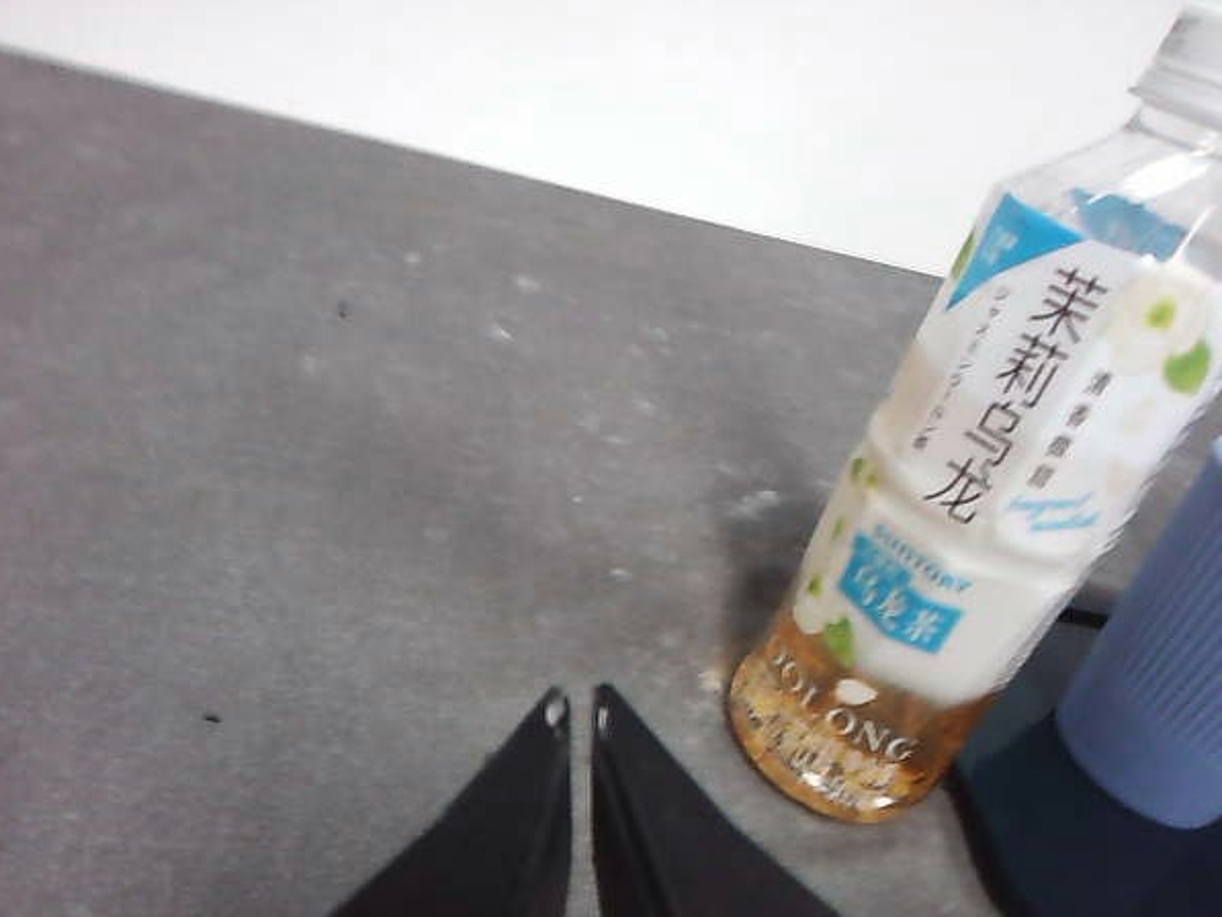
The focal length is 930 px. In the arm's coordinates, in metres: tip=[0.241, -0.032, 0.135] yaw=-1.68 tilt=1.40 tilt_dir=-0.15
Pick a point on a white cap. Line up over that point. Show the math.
White cap: at (1184, 80)
Going straight down, the gripper lands: below the picture
Error right in the picture ≈ 0.095 m
Error up in the picture ≈ 0.107 m
Picture right, in the arm's axes = (cos(yaw), sin(yaw)) = (cos(-1.68), sin(-1.68)) = (-0.109, -0.994)
Picture up, in the arm's axes = (-sin(yaw), cos(yaw)) = (0.994, -0.109)
Move = error right × picture right + error up × picture up = 0.095 × (-0.109, -0.994) + 0.107 × (0.994, -0.109) = (0.096, -0.106) m
Goal = tip + move = (0.241, -0.032) + (0.096, -0.106) = (0.337, -0.138) m
Distance to move = √(0.096² + (-0.106)²) = 0.143 m
Already lined up (within 0.02 m)? 0.143 ≥ 0.02, so no
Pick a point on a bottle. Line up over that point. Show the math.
Bottle: at (1065, 357)
Going straight down, the gripper lands: below the picture
Error right in the picture ≈ 0.091 m
Error up in the picture ≈ 0.089 m
Picture right, in the arm's axes = (cos(yaw), sin(yaw)) = (cos(-1.68), sin(-1.68)) = (-0.109, -0.994)
Picture up, in the arm's axes = (-sin(yaw), cos(yaw)) = (0.994, -0.109)
Move = error right × picture right + error up × picture up = 0.091 × (-0.109, -0.994) + 0.089 × (0.994, -0.109) = (0.079, -0.100) m
Goal = tip + move = (0.241, -0.032) + (0.079, -0.100) = (0.320, -0.132) m
Distance to move = √(0.079² + (-0.100)²) = 0.127 m
Already lined up (within 0.02 m)? 0.127 ≥ 0.02, so no
